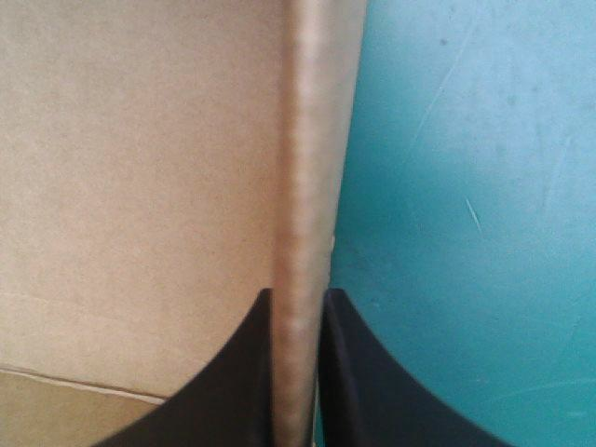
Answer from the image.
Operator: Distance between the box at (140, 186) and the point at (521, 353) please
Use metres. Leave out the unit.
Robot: 0.149
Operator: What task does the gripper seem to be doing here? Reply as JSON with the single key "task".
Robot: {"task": "handling a piece of brown cardboard"}
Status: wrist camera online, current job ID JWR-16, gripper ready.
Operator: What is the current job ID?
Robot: The current job ID is JWR-16.
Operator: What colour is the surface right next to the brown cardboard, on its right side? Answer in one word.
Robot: Blue
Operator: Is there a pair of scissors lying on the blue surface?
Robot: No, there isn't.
